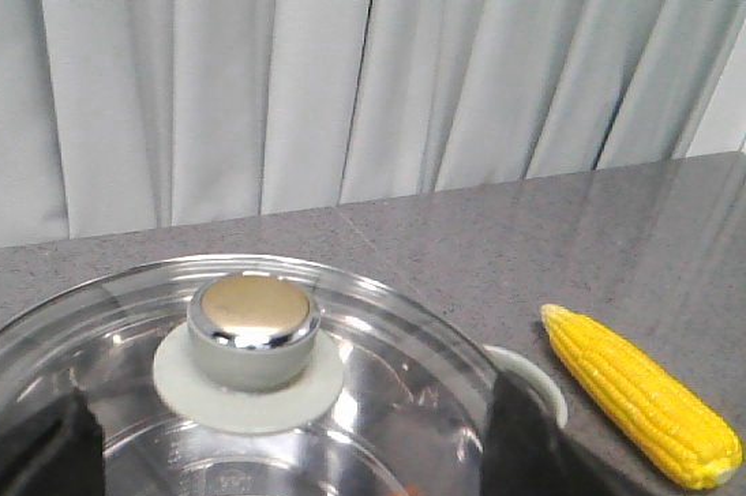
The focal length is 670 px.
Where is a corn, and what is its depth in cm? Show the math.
Pixel: (683, 436)
Endpoints: (610, 417), (660, 367)
Size in pixels = √((660 - 610)² + (417 - 367)²) = 71 px
True size ≈ 4.9 cm
Distance = focal length × true size / size in pixels = 670 × 4.9 / 71 = 46.2 cm
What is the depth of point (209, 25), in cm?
56.3
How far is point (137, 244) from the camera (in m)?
0.62
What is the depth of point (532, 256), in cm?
67.8
